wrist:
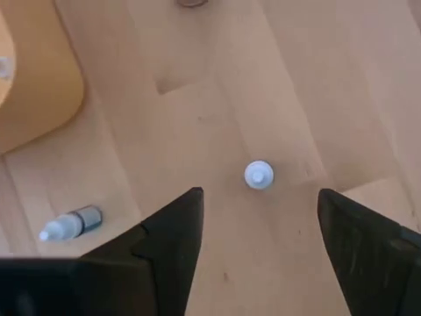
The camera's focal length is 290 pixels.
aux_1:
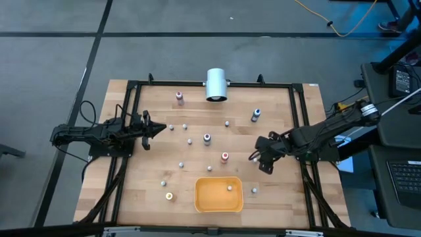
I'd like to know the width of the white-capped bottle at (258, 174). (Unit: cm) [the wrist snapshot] 1.9 cm.
